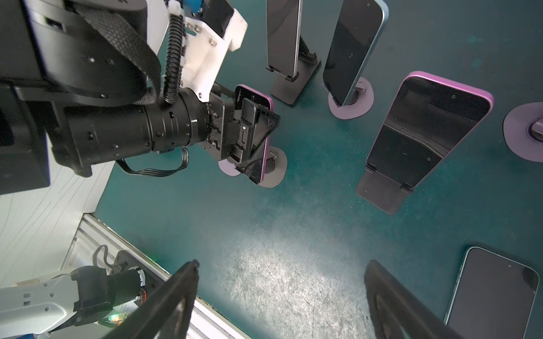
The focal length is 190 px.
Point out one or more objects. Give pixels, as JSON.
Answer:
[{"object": "round lilac stand", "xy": [230, 168]}, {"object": "purple phone", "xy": [266, 140]}]

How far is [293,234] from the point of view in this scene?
1.180ft

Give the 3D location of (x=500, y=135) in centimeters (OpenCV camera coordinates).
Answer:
(32.7, -3.9, 28.3)

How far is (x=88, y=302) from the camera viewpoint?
0.332 meters

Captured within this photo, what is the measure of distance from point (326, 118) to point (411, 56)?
18.4 centimetres

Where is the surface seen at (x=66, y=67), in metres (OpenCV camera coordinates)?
(-0.121, -0.050, 0.106)

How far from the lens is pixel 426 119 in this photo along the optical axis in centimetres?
19.2

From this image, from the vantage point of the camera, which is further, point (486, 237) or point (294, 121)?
point (294, 121)

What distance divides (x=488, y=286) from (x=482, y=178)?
0.136m

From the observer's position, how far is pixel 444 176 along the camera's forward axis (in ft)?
0.973

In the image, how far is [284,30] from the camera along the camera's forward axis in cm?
32.1

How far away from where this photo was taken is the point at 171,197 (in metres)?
0.488

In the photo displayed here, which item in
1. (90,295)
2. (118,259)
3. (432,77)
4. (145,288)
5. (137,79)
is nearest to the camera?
(137,79)

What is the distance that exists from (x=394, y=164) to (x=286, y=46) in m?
0.252

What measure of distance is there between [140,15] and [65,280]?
45.0 centimetres

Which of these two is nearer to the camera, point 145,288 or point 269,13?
point 269,13

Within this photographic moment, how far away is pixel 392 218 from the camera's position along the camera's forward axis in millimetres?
309

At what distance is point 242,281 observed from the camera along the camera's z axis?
376 mm
